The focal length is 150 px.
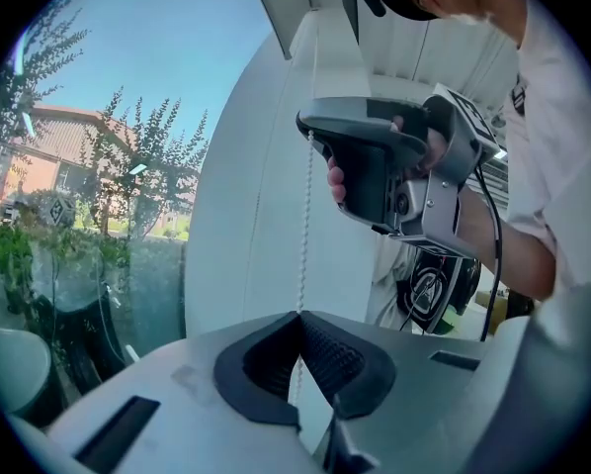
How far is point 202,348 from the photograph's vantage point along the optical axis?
0.053 m

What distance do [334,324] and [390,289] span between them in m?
0.576

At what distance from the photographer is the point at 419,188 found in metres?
0.084

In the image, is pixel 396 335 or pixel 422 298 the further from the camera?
pixel 422 298

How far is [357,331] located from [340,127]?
0.452 ft

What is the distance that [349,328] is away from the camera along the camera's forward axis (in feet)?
0.239

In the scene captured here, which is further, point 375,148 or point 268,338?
point 375,148

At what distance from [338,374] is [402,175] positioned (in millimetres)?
144

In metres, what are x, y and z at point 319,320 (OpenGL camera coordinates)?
(0.015, -0.052, -0.085)

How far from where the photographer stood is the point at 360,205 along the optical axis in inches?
5.07

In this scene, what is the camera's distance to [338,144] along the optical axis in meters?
0.118

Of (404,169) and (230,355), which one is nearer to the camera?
(230,355)

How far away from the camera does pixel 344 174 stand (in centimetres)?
12.5

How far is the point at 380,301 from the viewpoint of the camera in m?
0.509

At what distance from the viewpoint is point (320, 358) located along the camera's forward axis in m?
0.075

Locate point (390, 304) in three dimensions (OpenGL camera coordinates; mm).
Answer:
(372, -261, -495)

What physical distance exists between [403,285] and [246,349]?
619mm
